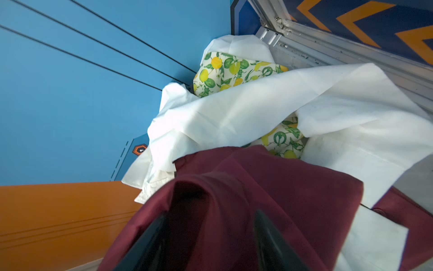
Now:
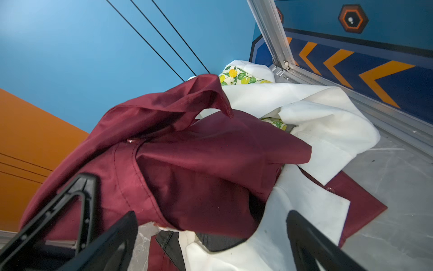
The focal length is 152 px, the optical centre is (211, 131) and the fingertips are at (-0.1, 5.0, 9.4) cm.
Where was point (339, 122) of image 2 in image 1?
[385, 125]
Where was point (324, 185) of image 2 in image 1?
[371, 207]
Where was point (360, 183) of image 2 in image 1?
[418, 202]
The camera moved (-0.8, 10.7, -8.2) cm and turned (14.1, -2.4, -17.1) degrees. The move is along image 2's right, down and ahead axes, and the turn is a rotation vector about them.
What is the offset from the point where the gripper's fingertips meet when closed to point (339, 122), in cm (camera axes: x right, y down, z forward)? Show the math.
Same point in image 1: (385, 125)
Lens distortion: small
With the camera's turn undone = (385, 125) rotated by (-14.1, 2.4, 17.1) degrees = (400, 223)
Disparity in y = 223 - 122 = 101 px
Pixels from centre = 223 - 131 = 92 px
Depth = (focal length × move down - pixels from centre × move ahead) / disparity = (152 × 10.7 - 92 × (-8.2)) / 101 = (1626.4 - (-754.4)) / 101 = 2380.8 / 101 = 23.6 cm
Right of the camera ≈ 20.0 cm
Down from the camera ≈ -1.3 cm
Offset = (right, down, depth) - fingertips = (20.0, -1.3, 23.6) - (-0.1, 5.0, 9.4) = (20.1, -6.3, 14.2) cm
Between the fingers? no
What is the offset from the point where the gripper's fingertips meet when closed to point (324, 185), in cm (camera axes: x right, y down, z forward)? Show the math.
Same point in image 1: (371, 207)
Lens distortion: small
With the camera's turn undone = (371, 207) rotated by (-14.1, 2.4, 17.1) degrees = (381, 330)
Disparity in y = 330 - 185 = 145 px
Pixels from centre = 330 - 131 = 199 px
Depth = (focal length × move down - pixels from centre × move ahead) / disparity = (152 × 10.7 - 199 × (-8.2)) / 145 = (1626.4 - (-1631.8)) / 145 = 3258.2 / 145 = 22.5 cm
Right of the camera ≈ 16.8 cm
Down from the camera ≈ 7.6 cm
Offset = (right, down, depth) - fingertips = (16.8, 7.6, 22.5) - (-0.1, 5.0, 9.4) = (16.9, 2.6, 13.1) cm
Between the fingers? no
